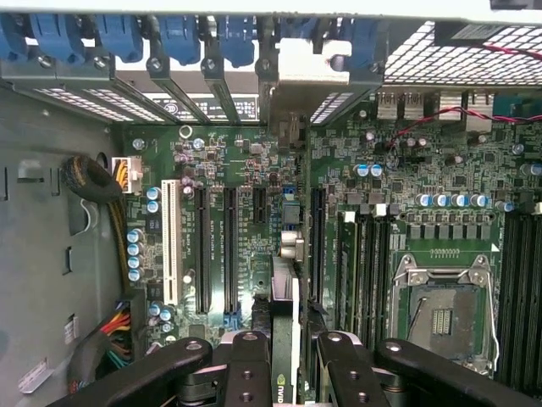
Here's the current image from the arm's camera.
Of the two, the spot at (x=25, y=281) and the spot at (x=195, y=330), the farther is the spot at (x=195, y=330).
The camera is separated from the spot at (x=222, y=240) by 239 millimeters.
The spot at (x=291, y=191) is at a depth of 234 millimeters.
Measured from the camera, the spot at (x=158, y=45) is 120 millimeters away.
